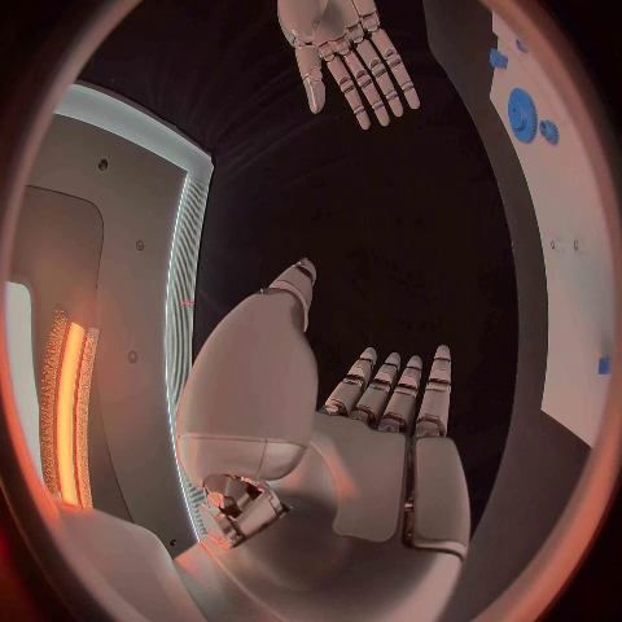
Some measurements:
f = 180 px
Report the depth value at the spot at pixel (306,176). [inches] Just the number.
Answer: 30.3
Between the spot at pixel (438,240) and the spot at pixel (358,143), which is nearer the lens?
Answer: spot at pixel (438,240)
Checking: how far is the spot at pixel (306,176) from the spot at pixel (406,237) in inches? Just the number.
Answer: 20.6
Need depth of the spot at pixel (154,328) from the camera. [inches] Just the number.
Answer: 37.0
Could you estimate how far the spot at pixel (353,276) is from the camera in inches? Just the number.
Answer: 25.6
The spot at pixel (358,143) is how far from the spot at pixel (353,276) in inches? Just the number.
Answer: 20.4
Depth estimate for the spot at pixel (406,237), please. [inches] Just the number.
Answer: 22.2
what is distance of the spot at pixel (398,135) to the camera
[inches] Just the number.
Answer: 22.7
